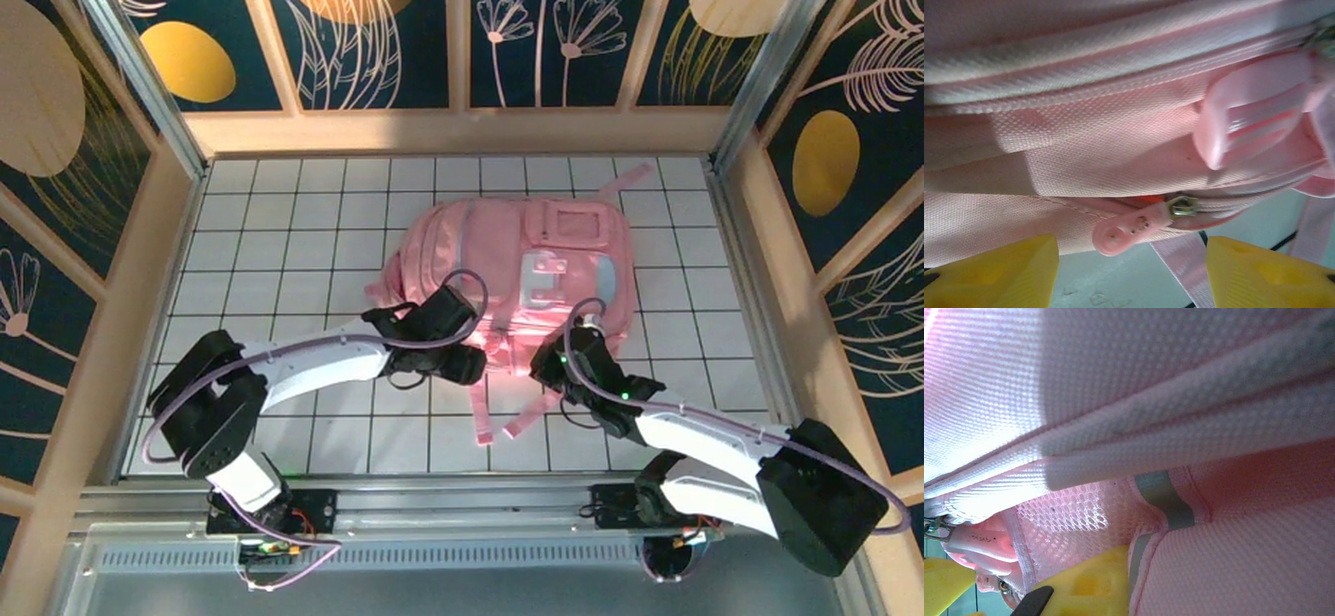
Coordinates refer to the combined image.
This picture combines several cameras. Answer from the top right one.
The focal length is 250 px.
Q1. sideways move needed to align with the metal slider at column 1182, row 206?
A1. right by 2.0 cm

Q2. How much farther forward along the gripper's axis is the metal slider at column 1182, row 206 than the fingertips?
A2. 1.2 cm

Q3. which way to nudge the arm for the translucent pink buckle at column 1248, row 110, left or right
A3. right

